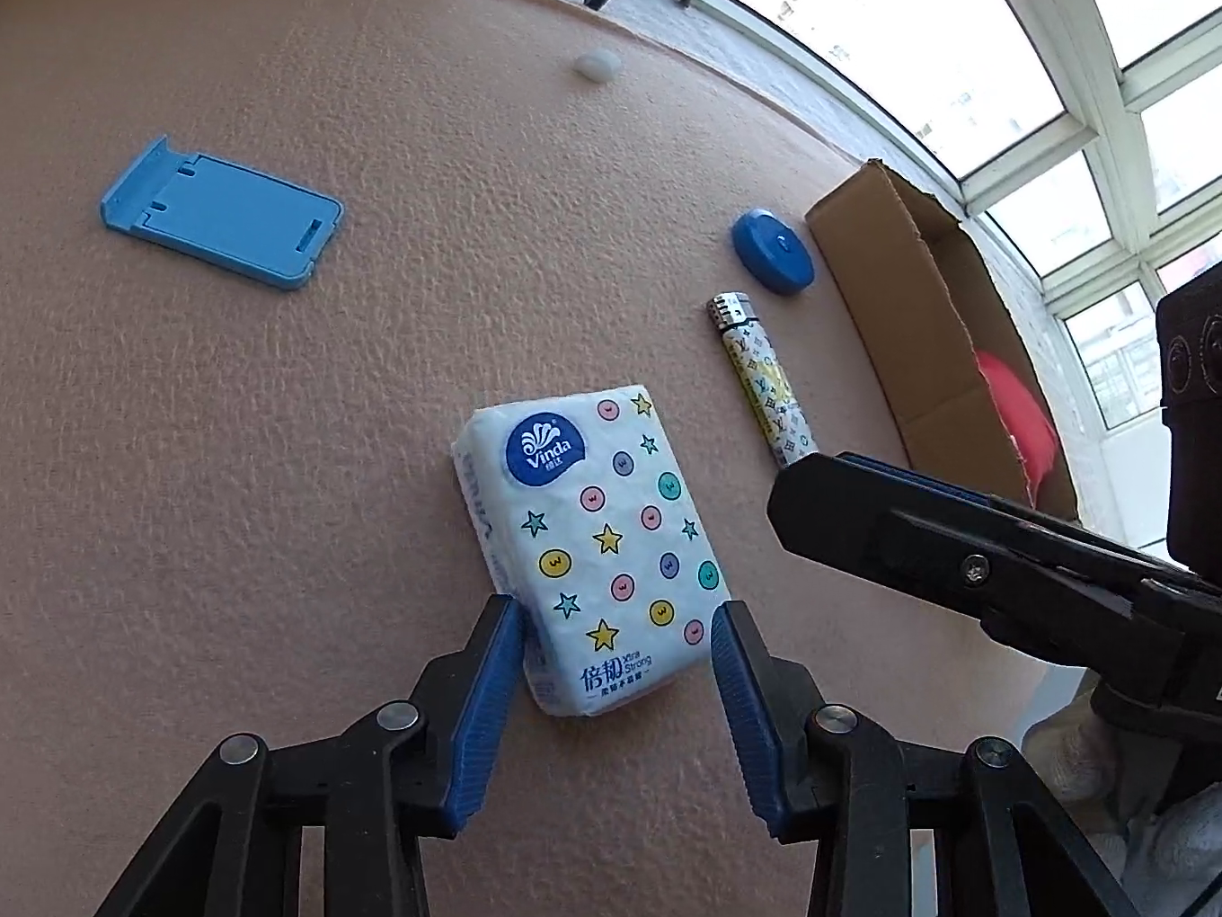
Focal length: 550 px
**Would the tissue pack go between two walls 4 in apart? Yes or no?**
yes

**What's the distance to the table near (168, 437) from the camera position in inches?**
~4.0 in

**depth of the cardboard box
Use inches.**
~10.4 in

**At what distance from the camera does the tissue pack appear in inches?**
~5.0 in

